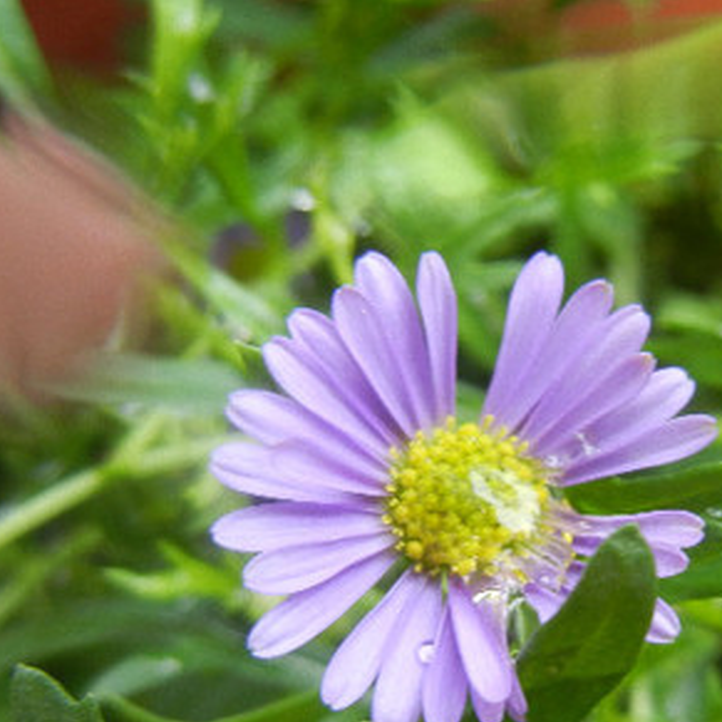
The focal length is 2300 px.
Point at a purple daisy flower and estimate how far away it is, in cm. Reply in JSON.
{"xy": [445, 482], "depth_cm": 11.9}
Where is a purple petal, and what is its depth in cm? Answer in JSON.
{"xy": [400, 333], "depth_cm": 11.3}
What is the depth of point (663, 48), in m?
0.18
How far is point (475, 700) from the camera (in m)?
0.10
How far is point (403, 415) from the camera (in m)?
0.12
